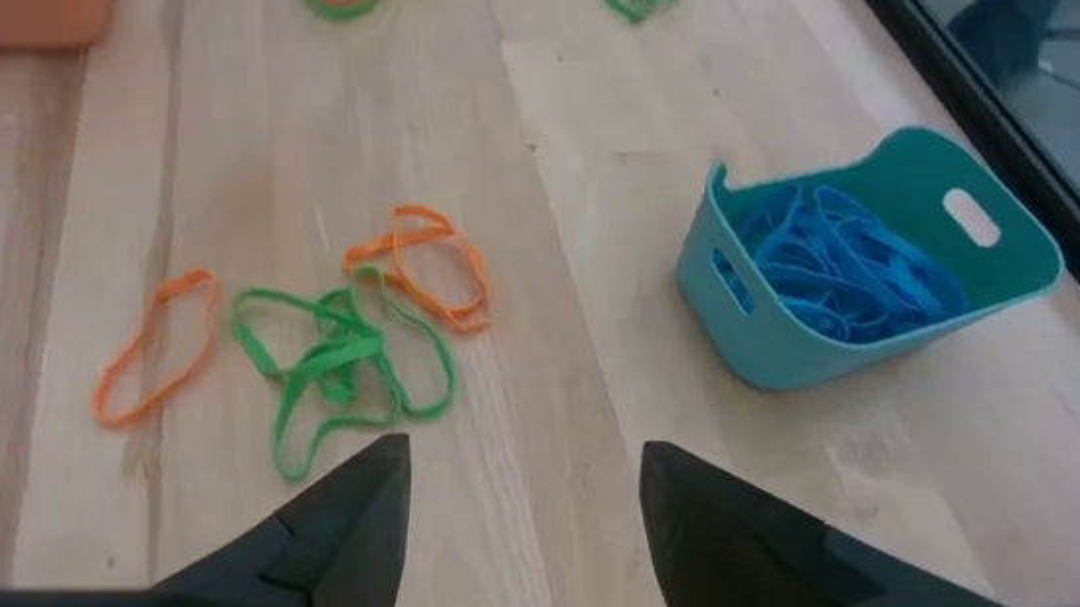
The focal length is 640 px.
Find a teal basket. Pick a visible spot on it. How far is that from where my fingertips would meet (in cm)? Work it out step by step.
Where the fingertips would meet: at (532, 460), depth ≈ 10.9 cm
Teal basket: at (918, 167), depth ≈ 32.1 cm
Forward = object depth - fingertip depth = 32.1 - 10.9 = 21.2 cm
Right of the fingertips ≈ 21.6 cm
Down from the fingertips ≈ -11.2 cm
Total distance = √(forward² + right² + down²) = √(21.2² + 21.6² + (-11.2)²) = 32.3 cm
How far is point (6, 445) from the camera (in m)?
0.24
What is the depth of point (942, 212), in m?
0.32
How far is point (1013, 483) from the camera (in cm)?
29.1
